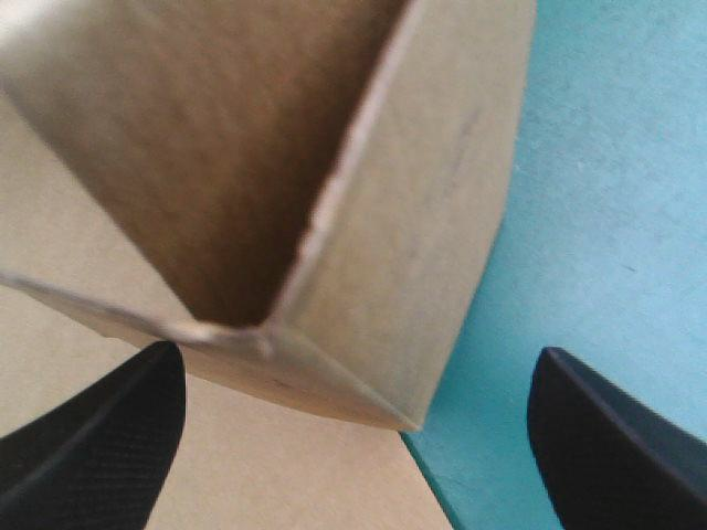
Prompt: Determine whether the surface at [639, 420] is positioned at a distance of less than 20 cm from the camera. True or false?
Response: True

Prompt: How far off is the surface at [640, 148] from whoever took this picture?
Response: Approximately 23.8 cm

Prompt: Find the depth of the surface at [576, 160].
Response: Approximately 24.4 cm

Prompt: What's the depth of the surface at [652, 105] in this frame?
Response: Approximately 23.9 cm

